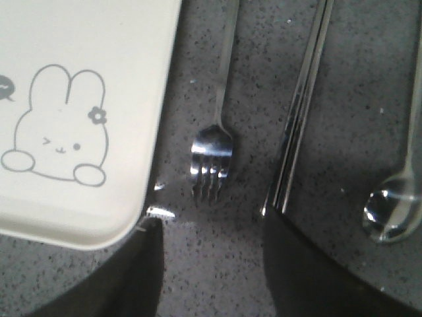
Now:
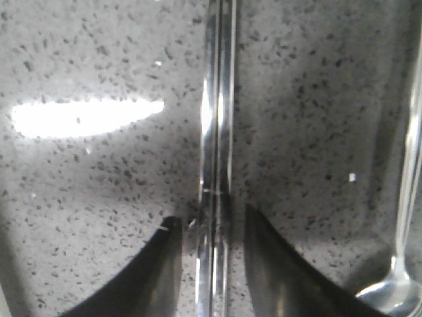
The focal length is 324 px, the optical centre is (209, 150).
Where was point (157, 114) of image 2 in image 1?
[279, 47]
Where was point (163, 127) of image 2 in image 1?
[281, 55]
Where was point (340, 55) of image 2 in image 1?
[380, 38]
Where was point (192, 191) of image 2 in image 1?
[286, 99]
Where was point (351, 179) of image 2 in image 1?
[380, 112]
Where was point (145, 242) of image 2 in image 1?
[249, 127]
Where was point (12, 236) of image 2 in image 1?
[171, 103]
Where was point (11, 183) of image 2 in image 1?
[187, 70]
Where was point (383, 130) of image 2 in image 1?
[400, 84]
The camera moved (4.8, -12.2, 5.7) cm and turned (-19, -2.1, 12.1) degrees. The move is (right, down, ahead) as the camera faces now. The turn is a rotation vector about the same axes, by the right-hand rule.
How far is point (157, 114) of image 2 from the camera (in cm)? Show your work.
In image 1: (279, 47)
Lens distortion: small
Corrected for the turn = (279, 47) rotated by (19, 2.1, -12.1) degrees = (266, -110)
Shift in y = -110 - 114 = -224 px
Pixels from centre = -110 - 150 = -260 px
Depth = (focal length · move down - pixels from centre · move ahead) / shift = (324 · (-12.2) - (-260) · 5.7) / (-224) = (-3952.8 - (-1482)) / (-224) = -2470.8 / (-224) = 11.0 cm
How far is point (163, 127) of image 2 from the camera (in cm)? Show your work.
In image 1: (281, 55)
Lens distortion: small
Corrected for the turn = (281, 55) rotated by (19, 2.1, -12.1) degrees = (270, -99)
Shift in y = -99 - 127 = -226 px
Pixels from centre = -99 - 150 = -249 px
Depth = (focal length · move down - pixels from centre · move ahead) / shift = (324 · (-12.2) - (-249) · 5.7) / (-226) = (-3952.8 - (-1419.3)) / (-226) = -2533.5 / (-226) = 11.2 cm
